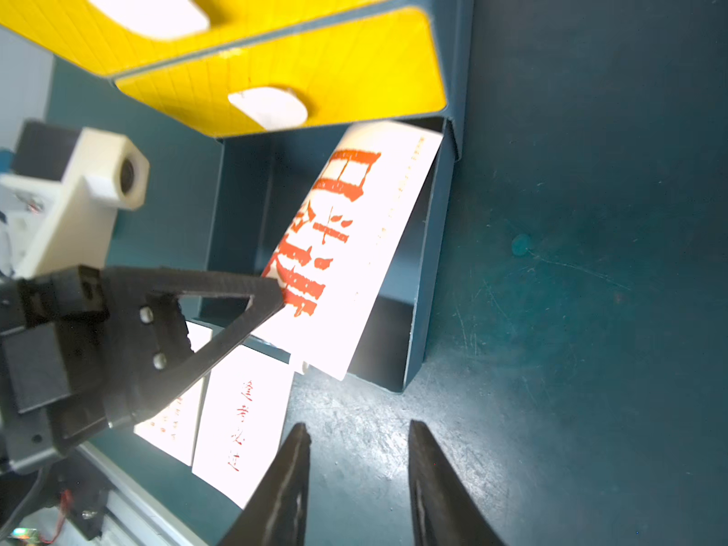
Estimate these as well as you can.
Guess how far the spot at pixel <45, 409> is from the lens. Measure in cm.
10.7 centimetres
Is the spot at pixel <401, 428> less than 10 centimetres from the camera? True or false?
False
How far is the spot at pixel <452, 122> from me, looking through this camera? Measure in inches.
7.6 inches
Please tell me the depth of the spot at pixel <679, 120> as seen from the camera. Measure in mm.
204 millimetres
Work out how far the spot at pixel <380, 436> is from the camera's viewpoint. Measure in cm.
26.0 centimetres
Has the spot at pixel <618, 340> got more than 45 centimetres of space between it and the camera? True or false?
False
